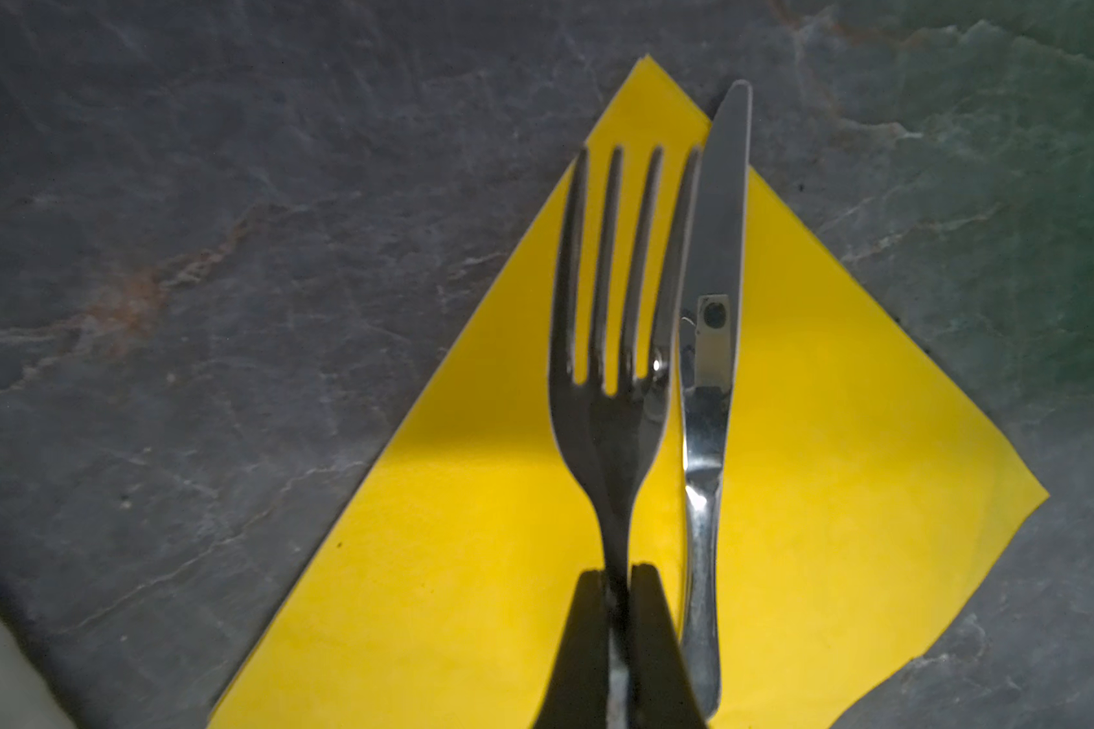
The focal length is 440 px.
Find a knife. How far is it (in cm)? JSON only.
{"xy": [714, 257], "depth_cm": 10.8}
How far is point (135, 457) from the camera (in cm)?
10.1
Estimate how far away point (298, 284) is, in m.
0.096
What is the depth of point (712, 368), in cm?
11.7
